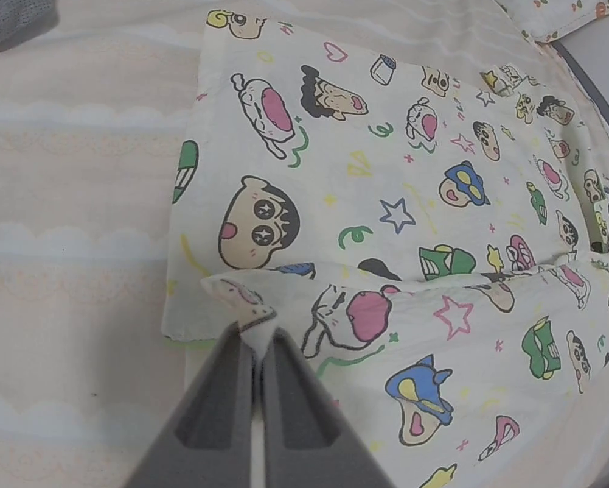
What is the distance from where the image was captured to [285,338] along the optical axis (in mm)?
86

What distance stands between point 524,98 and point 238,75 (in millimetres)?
362

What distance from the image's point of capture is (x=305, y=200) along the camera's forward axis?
0.578 feet

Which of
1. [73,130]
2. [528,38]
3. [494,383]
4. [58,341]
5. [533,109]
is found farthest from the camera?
[528,38]

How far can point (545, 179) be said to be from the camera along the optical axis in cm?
32.2

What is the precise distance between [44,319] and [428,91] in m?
0.34

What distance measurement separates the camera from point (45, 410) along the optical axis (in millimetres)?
99

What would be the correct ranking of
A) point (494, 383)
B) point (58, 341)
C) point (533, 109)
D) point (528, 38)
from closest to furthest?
point (58, 341), point (494, 383), point (533, 109), point (528, 38)

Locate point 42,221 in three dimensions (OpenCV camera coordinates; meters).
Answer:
(-0.122, -0.004, 0.118)

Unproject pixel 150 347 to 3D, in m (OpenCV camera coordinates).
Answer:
(-0.063, 0.047, 0.126)

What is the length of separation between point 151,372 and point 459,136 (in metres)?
0.29

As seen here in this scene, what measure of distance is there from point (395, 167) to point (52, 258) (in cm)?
21.2

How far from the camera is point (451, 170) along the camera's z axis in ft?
0.80

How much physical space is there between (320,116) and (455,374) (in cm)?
17.6

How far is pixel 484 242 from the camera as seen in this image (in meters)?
0.23

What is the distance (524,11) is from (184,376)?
1.02 metres

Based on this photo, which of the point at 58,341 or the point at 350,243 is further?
the point at 350,243

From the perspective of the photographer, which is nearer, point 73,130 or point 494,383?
point 73,130

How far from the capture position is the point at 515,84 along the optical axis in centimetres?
40.9

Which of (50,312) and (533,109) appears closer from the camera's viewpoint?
(50,312)

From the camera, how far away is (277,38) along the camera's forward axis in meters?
0.20

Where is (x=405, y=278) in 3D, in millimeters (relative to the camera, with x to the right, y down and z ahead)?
(57, 21, 183)

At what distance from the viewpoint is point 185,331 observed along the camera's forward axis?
0.13m
